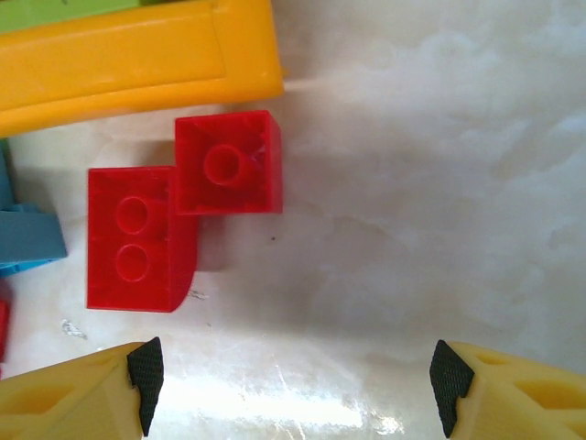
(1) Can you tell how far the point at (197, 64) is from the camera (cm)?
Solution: roughly 10.2 centimeters
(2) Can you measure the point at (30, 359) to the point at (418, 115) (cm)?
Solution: roughly 18.5 centimeters
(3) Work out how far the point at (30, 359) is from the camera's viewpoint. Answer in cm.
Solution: roughly 15.1 centimeters
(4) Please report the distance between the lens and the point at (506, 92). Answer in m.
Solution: roughly 0.122 meters
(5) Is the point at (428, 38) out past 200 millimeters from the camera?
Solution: no
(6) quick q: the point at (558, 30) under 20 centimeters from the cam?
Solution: yes
